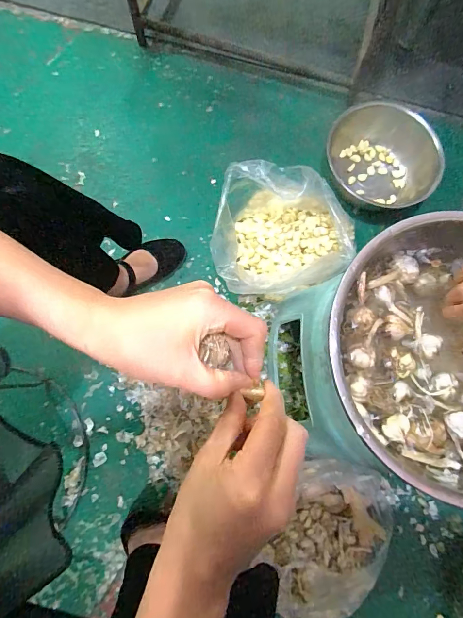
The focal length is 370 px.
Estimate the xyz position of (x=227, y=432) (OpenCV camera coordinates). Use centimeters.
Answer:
(-0.1, 8.0, 24.9)

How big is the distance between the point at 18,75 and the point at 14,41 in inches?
4.10

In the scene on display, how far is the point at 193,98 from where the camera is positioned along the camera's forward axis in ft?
2.892

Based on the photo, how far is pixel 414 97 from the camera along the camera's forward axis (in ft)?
2.927

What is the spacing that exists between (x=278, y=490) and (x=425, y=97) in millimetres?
1040

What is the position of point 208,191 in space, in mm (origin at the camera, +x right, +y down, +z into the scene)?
(-49, -273, 828)

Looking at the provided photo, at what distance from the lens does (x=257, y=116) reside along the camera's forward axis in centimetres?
89.2

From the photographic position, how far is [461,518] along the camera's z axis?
0.700 metres

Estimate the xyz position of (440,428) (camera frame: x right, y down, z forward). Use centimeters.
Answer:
(23.1, 12.9, 40.5)

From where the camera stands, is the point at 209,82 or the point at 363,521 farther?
the point at 209,82

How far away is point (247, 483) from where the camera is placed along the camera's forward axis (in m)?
0.214

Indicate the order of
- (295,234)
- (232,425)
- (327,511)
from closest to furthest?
(232,425), (327,511), (295,234)

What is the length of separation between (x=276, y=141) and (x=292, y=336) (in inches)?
19.28

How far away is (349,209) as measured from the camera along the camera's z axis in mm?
820

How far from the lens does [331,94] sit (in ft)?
2.871

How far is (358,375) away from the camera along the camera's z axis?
0.416 m

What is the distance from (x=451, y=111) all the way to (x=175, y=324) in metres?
1.019

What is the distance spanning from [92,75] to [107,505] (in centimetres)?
95.8

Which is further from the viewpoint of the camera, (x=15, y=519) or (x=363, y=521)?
(x=363, y=521)

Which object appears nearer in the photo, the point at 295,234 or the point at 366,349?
the point at 366,349

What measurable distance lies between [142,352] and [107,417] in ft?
1.821

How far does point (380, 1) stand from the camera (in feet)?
2.808

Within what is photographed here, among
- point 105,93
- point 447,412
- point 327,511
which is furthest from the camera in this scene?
point 105,93
